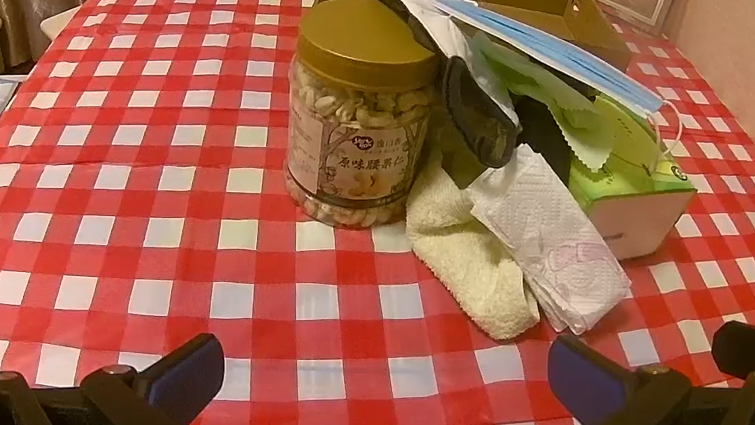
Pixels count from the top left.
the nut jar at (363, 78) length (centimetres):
16.0
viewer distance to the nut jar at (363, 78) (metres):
0.294
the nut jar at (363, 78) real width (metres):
0.092
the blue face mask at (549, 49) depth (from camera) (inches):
12.5
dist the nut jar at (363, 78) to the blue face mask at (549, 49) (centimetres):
12.4
